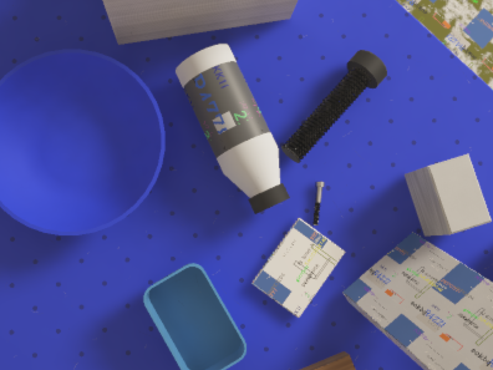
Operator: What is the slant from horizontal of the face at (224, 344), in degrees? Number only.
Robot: 0
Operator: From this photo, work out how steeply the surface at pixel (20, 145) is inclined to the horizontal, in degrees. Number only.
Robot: 34
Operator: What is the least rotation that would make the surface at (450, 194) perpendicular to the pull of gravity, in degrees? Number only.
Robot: 0
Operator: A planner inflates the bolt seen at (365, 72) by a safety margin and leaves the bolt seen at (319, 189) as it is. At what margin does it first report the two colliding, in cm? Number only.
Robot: 2
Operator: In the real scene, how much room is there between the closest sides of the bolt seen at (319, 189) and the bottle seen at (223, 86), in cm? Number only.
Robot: 3
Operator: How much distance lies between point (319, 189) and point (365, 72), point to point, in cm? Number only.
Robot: 10
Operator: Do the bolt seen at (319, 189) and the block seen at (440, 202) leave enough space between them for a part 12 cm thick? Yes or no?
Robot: no
